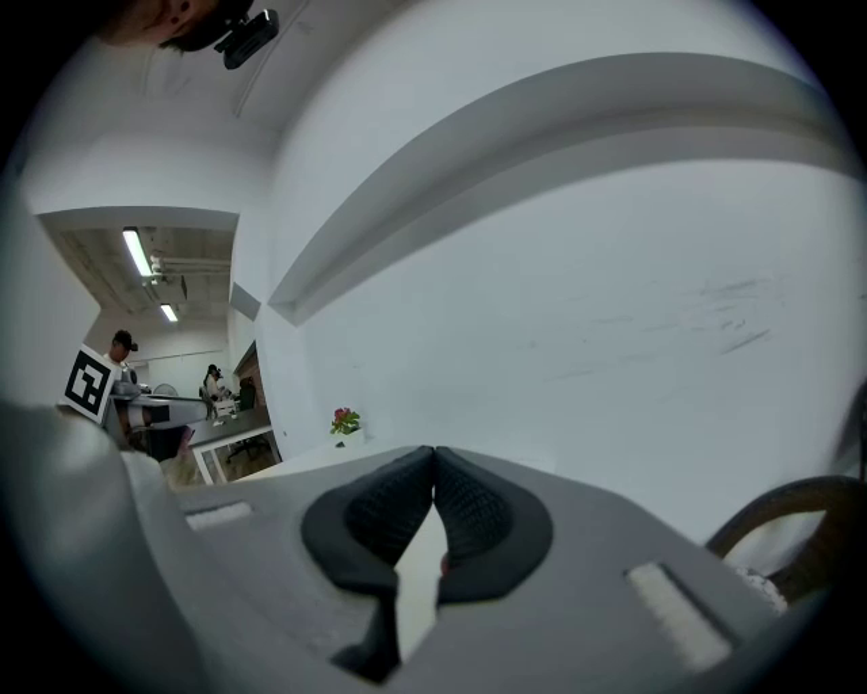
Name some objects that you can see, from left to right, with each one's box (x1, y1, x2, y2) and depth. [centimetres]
white desk: [245, 439, 417, 480]; 63.0 cm
potted plant red flowers: [331, 408, 363, 447]; 64.6 cm

